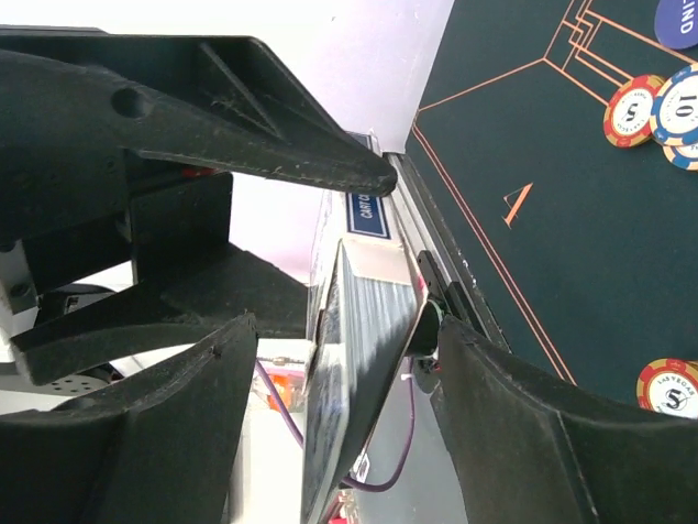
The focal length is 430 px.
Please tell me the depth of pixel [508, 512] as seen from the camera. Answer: Depth: 0.082 meters.
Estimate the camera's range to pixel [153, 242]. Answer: I'd say 0.168 meters.
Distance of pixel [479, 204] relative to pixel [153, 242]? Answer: My estimate is 0.331 meters.
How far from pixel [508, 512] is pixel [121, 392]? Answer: Estimated: 0.078 meters.
